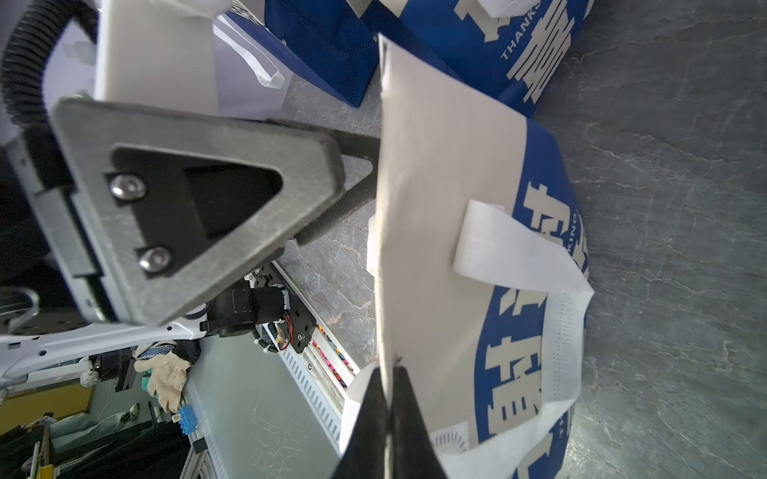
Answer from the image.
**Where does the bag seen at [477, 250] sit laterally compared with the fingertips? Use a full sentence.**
The left-right offset of the bag seen at [477, 250] with respect to the end effector is 1.4 in to the right.

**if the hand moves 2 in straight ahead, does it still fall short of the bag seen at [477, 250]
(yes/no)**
No.

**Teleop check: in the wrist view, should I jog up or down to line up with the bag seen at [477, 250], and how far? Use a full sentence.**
In the eye-in-hand camera, the up/down gap between the gripper's aim and the bag seen at [477, 250] is 1.3 in up.

